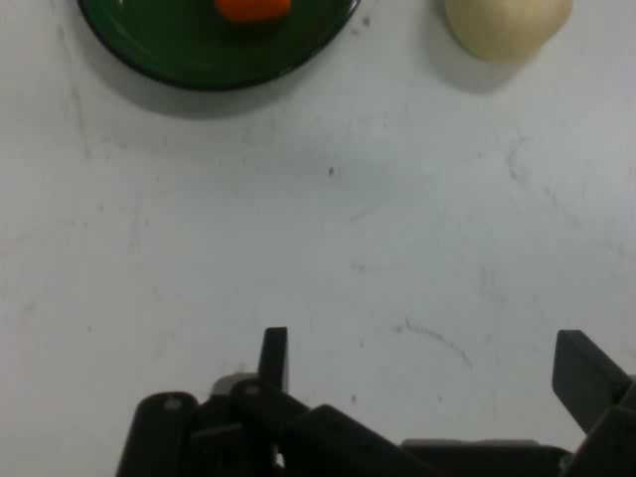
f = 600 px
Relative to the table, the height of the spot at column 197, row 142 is 0 mm.
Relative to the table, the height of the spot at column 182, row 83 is 29 mm.
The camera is 413 mm above the table.
